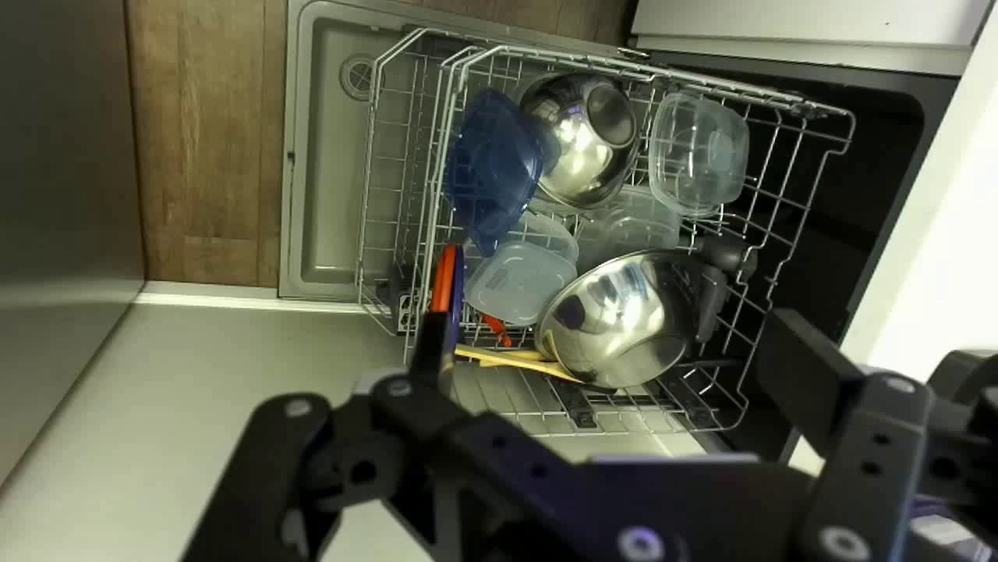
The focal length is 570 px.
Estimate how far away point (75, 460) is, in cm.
78.8
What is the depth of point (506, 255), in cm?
78.8
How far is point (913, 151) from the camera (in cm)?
67.3
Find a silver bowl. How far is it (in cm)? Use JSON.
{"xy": [577, 104], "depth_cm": 73.8}
